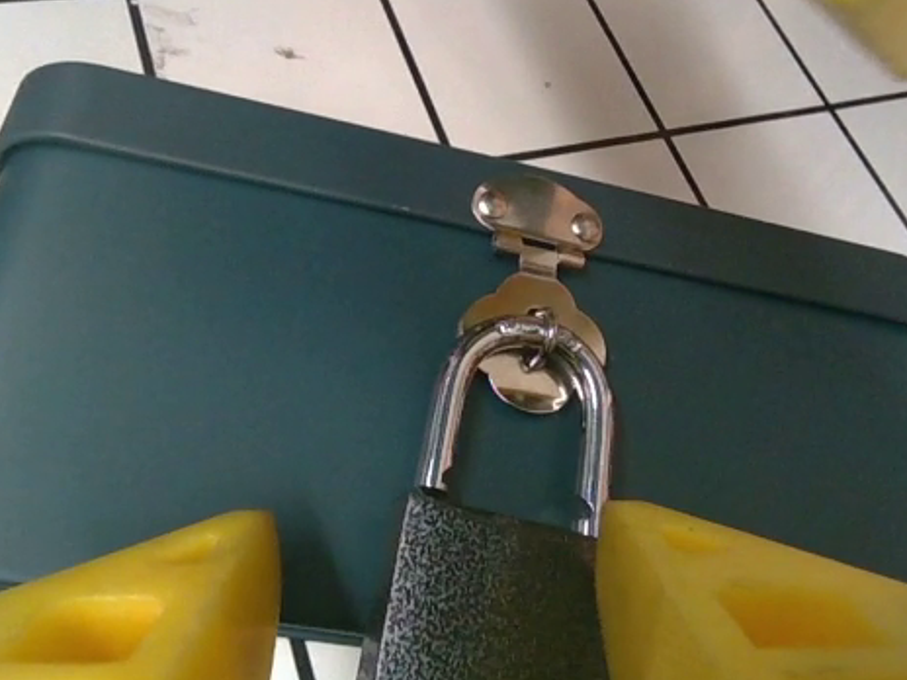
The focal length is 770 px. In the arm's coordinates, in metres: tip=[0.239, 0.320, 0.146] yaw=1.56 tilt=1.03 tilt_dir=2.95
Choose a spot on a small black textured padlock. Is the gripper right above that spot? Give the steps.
Small black textured padlock: pixel (487, 616)
Going straight down, the gripper lands at: (434, 546)
Offset right in the image ~ 0.005 m
Offset up in the image ~ -0.008 m
Image right, in the arm's axes = (cos(yaw), sin(yaw)) = (cos(1.56), sin(1.56)) = (0.011, 1.000)
Image up, in the arm's axes = (-sin(yaw), cos(yaw)) = (-1.000, 0.011)
Move = offset right * image right + offset up * image up = 0.005 * (0.011, 1.000) + (-0.008) * (-1.000, 0.011) = (0.008, 0.005) m
Target = tip + move = (0.239, 0.320) + (0.008, 0.005) = (0.247, 0.325) m
Distance to move = sqrt(0.008**2 + 0.005**2) = 0.009 m
Lined up (within 0.02 m)? 0.009 < 0.02, so yes
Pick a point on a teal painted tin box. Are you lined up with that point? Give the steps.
Teal painted tin box: pixel (223, 294)
Going straight down, the gripper lands at: (434, 546)
Offset right in the image ~ -0.028 m
Offset up in the image ~ 0.037 m
Image right, in the arm's axes = (cos(yaw), sin(yaw)) = (cos(1.56), sin(1.56)) = (0.011, 1.000)
Image up, in the arm's axes = (-sin(yaw), cos(yaw)) = (-1.000, 0.011)
Move = offset right * image right + offset up * image up = -0.028 * (0.011, 1.000) + 0.037 * (-1.000, 0.011) = (-0.037, -0.028) m
Target = tip + move = (0.239, 0.320) + (-0.037, -0.028) = (0.202, 0.292) m
Distance to move = sqrt((-0.037)**2 + (-0.028)**2) = 0.046 m
Lined up (within 0.02 m)? 0.046 >= 0.02, so no
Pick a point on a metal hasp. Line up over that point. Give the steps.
Metal hasp: pixel (536, 219)
Going straight down, the gripper lands at: (434, 546)
Offset right in the image ~ 0.020 m
Offset up in the image ~ 0.053 m
Image right, in the arm's axes = (cos(yaw), sin(yaw)) = (cos(1.56), sin(1.56)) = (0.011, 1.000)
Image up, in the arm's axes = (-sin(yaw), cos(yaw)) = (-1.000, 0.011)
Move = offset right * image right + offset up * image up = 0.020 * (0.011, 1.000) + 0.053 * (-1.000, 0.011) = (-0.053, 0.021) m
Target = tip + move = (0.239, 0.320) + (-0.053, 0.021) = (0.186, 0.341) m
Distance to move = sqrt((-0.053)**2 + 0.021**2) = 0.057 m
Already lined up (within 0.02 m)? 0.057 >= 0.02, so no
